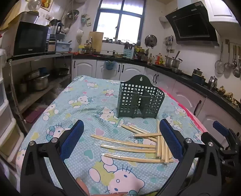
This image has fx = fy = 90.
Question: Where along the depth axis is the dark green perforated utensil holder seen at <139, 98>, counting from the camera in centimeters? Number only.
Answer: 33.1

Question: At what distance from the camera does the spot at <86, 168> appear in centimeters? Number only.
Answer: 15.0

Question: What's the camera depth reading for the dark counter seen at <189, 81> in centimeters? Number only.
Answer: 57.7

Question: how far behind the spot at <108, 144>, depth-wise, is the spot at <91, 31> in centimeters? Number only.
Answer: 135.9

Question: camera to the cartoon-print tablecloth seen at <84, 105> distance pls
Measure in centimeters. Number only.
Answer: 38.1

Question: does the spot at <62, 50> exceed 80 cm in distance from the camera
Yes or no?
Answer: yes

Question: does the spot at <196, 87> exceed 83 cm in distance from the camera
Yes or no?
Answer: no

